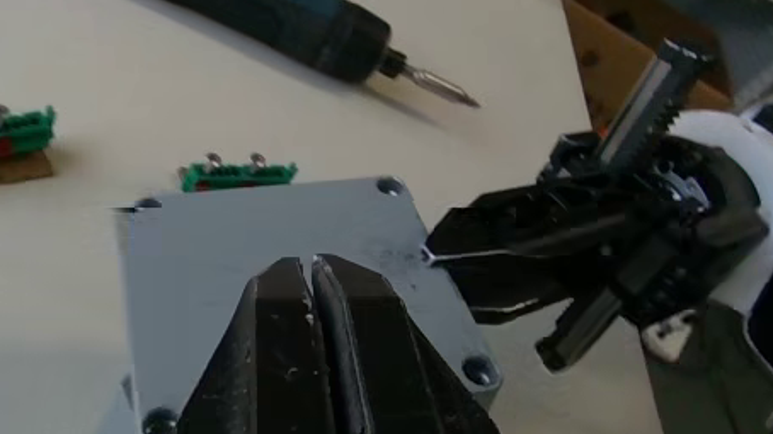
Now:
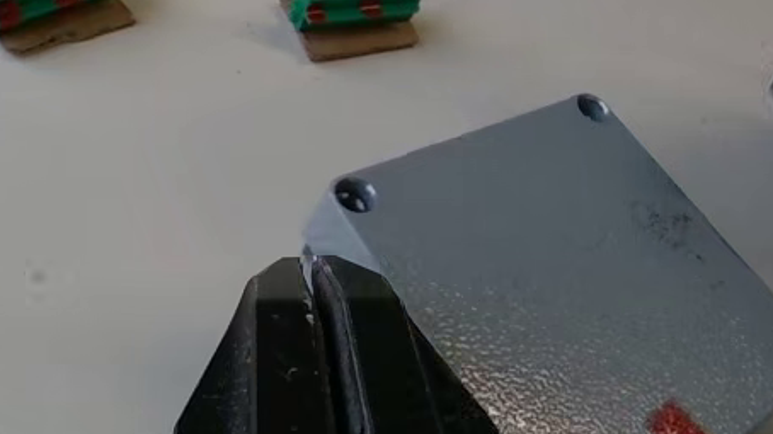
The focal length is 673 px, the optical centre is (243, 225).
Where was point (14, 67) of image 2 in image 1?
out of view
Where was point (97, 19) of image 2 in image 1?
[22, 168]
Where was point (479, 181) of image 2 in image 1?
hidden
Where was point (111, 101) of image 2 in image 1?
[20, 238]
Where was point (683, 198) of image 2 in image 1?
hidden
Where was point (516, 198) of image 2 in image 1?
hidden
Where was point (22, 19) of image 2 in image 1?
out of view
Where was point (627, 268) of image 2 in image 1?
hidden
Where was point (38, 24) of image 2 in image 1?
out of view
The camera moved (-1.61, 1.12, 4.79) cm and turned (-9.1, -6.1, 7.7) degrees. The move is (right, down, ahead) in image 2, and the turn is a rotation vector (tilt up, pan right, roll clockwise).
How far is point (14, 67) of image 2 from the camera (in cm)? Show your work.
In image 1: out of view, so can't triangulate
Depth by eye ~ 19.3 cm
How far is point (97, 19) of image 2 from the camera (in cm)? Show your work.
In image 1: (22, 168)
Lens distortion: small
With the camera's turn undone = (22, 168) rotated by (9.1, 6.1, -7.7) degrees = (82, 87)
Disparity in y = 87 - 19 = 68 px
Pixels from centre = 87 - 225 = -138 px
Depth = (focal length * move down - pixels from centre * move ahead) / disparity = (673 * 1.12 - (-138) * 4.79) / 68 = (753.76 - (-661.02)) / 68 = 1414.78 / 68 = 20.8 cm
